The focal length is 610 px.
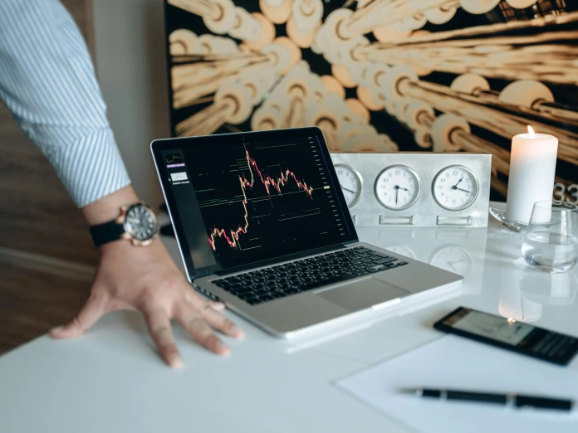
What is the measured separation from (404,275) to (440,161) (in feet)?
1.24

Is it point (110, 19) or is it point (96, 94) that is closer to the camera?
point (96, 94)

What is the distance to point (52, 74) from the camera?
80cm

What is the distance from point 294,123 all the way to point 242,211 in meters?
0.66

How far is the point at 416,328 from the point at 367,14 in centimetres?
94

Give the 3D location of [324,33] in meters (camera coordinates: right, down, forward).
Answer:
(0.09, -0.46, 1.53)

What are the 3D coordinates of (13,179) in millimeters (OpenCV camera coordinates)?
(-1015, -136, 2253)

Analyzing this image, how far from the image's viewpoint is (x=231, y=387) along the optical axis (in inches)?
25.6

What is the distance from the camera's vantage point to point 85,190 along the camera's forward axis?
0.82 meters

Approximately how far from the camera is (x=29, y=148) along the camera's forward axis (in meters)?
2.17

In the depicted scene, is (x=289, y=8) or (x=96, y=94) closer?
(x=96, y=94)

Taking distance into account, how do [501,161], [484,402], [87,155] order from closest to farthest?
[484,402] < [87,155] < [501,161]

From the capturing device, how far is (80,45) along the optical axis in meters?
0.82

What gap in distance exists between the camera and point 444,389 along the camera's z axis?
0.63m

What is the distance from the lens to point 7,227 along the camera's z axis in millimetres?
2358

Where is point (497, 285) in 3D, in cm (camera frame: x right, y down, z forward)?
(32, 11, 94)

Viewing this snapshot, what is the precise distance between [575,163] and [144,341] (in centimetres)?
107

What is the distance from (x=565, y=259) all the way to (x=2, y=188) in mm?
2022

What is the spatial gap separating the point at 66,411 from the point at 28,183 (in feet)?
5.86

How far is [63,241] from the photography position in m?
2.20

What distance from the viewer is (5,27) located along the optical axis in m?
0.78

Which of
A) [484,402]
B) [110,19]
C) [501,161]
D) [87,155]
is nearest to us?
[484,402]
